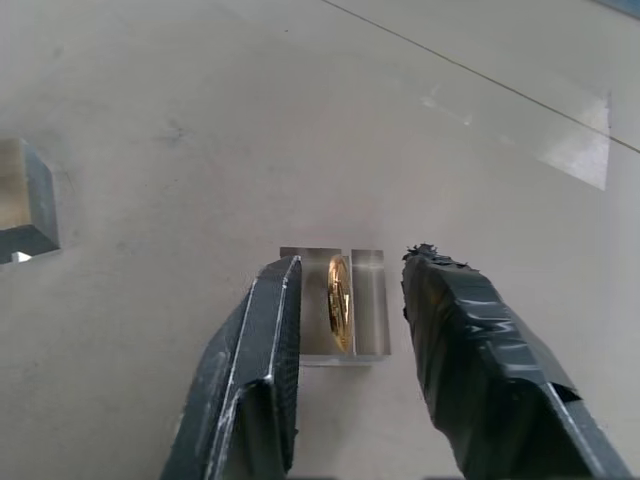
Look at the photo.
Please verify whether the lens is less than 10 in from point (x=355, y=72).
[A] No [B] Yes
[B] Yes
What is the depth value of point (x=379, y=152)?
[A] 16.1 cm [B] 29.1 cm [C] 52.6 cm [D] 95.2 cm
[A] 16.1 cm
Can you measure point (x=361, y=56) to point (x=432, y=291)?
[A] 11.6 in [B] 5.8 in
[B] 5.8 in
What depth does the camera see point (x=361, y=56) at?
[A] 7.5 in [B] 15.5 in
[A] 7.5 in
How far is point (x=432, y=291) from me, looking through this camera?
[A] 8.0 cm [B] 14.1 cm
[A] 8.0 cm
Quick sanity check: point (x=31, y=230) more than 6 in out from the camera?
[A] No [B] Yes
[A] No
